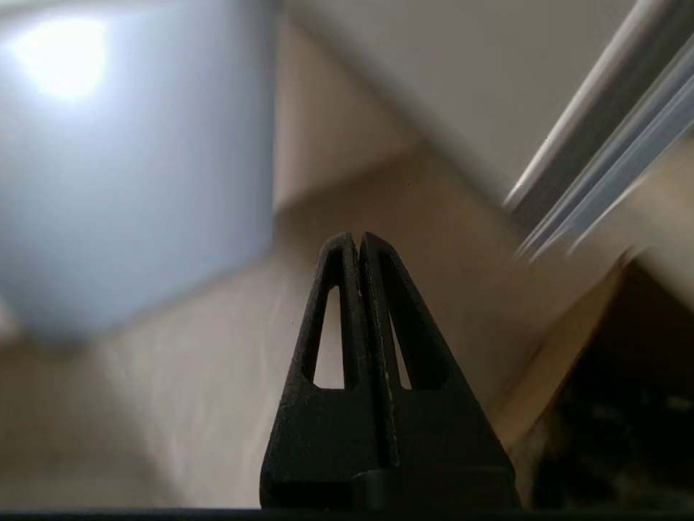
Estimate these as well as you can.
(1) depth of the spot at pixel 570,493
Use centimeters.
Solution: About 97.6 cm.
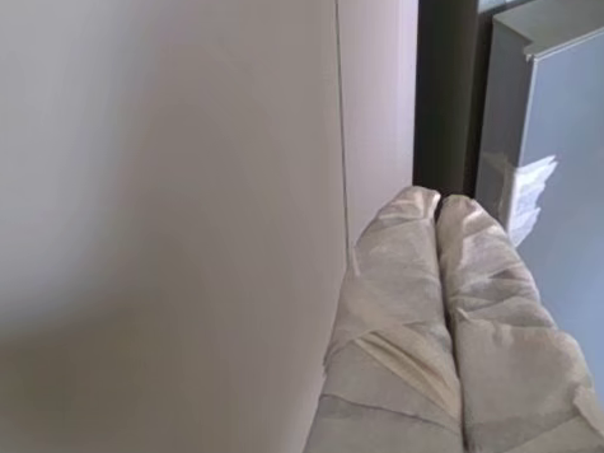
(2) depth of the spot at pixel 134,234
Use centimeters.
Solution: About 55.1 cm.
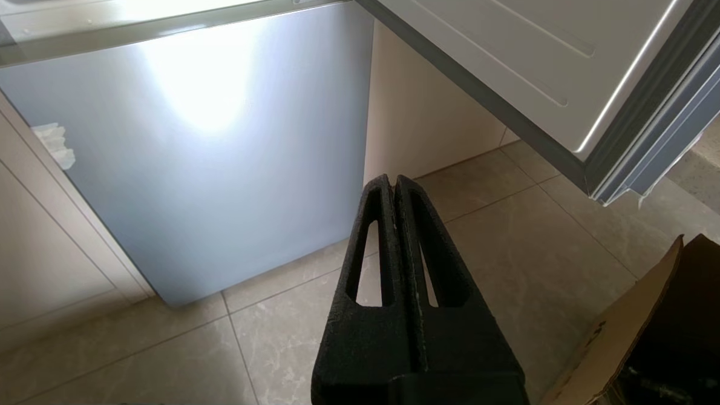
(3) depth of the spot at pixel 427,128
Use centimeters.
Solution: About 115.6 cm.
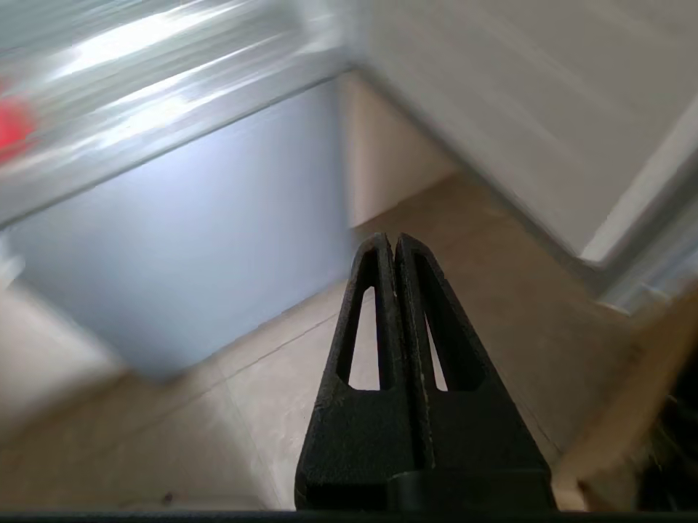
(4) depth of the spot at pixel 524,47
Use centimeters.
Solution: About 35.6 cm.
